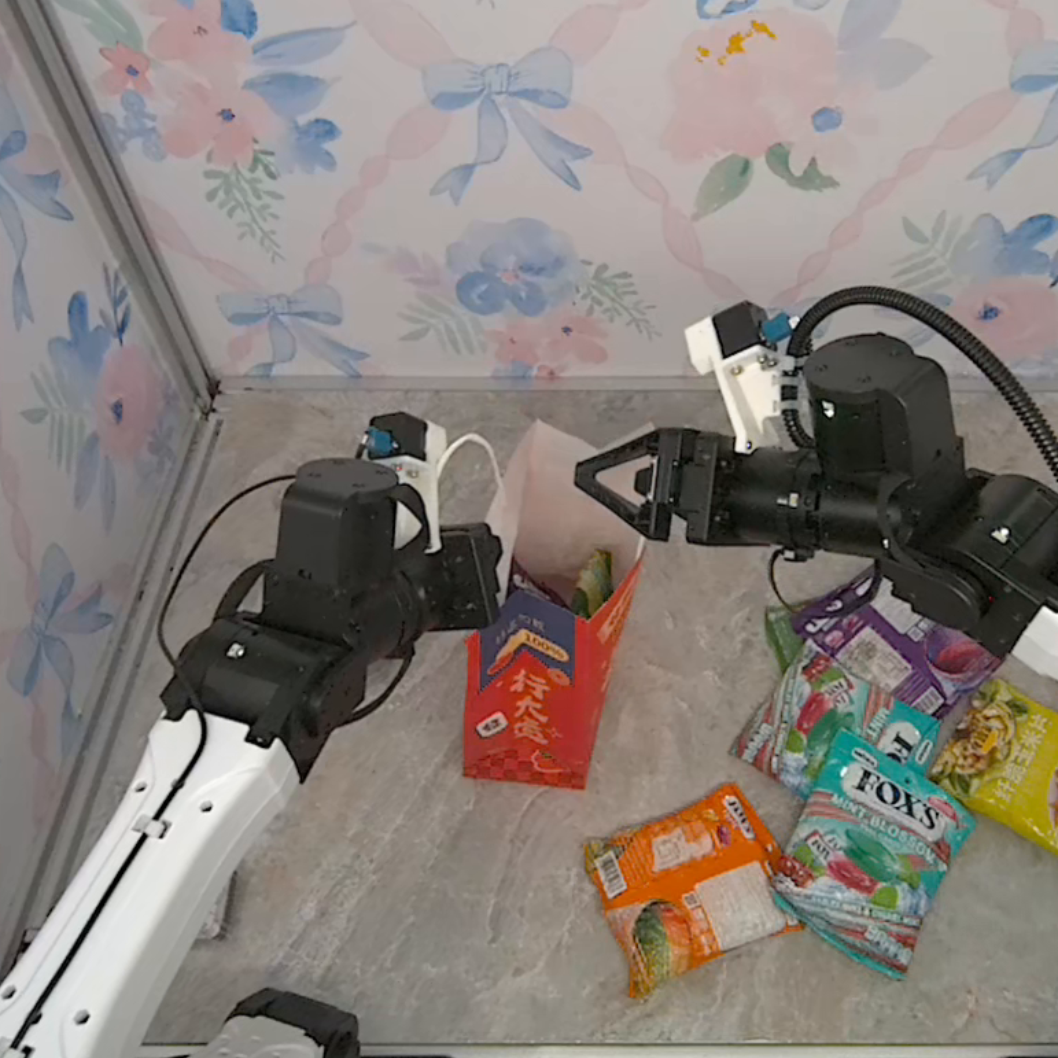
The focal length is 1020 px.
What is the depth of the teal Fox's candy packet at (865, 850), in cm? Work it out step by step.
Edge pixels: (823, 945), (907, 754)
Physical span ≈ 17.8 cm
Apparent span = √((907 - 823)² + (945 - 754)²) = 209 px
Distance from the camera = focal length × physical span / apparent span = 1020 × 17.8 / 209 = 86.9 cm
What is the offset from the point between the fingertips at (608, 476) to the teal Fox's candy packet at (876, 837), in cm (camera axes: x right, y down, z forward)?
21.8, 29.8, 18.0
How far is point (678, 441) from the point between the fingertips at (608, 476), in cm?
10.0
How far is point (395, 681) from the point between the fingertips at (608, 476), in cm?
19.3
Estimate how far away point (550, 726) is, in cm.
85.6
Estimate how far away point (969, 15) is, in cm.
93.4
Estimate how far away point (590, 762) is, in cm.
93.1
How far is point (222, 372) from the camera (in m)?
1.256
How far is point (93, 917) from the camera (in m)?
0.435
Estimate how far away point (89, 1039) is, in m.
0.406
